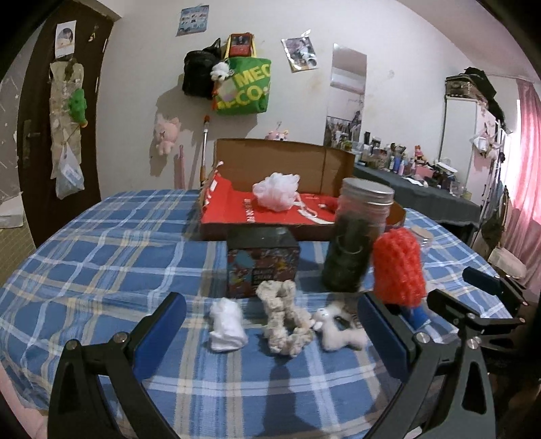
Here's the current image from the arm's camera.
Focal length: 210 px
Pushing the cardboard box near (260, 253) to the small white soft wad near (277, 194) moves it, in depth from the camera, farther
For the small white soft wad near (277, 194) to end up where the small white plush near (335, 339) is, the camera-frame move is 4.5 cm to the right, 17.1 cm down and 23.3 cm back.
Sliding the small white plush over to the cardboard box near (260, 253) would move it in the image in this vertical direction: up.
